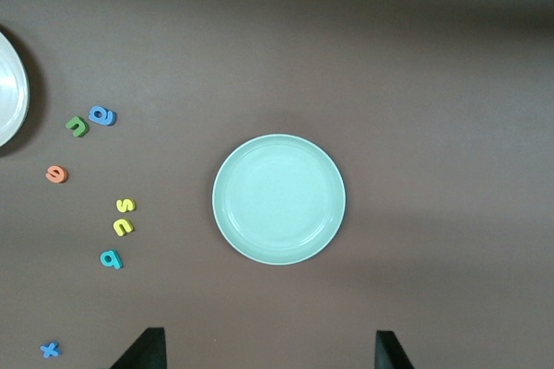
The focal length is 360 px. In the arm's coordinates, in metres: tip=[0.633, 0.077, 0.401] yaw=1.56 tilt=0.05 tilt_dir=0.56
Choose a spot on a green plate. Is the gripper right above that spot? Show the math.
Green plate: at (279, 196)
Going straight down, the gripper lands at: (281, 207)
Gap right in the picture: about -0.002 m
Gap up in the picture: about 0.017 m
Picture right, in the arm's axes = (cos(yaw), sin(yaw)) = (cos(1.56), sin(1.56)) = (0.011, 1.000)
Picture up, in the arm's axes = (-sin(yaw), cos(yaw)) = (-1.000, 0.011)
Move = gap right * picture right + gap up * picture up = -0.002 * (0.011, 1.000) + 0.017 * (-1.000, 0.011) = (-0.017, -0.002) m
Goal = tip + move = (0.633, 0.077) + (-0.017, -0.002) = (0.616, 0.075) m
Distance to move = sqrt((-0.017)^2 + (-0.002)^2) = 0.017 m
Lined up (within 0.02 m)? 0.017 < 0.02, so yes
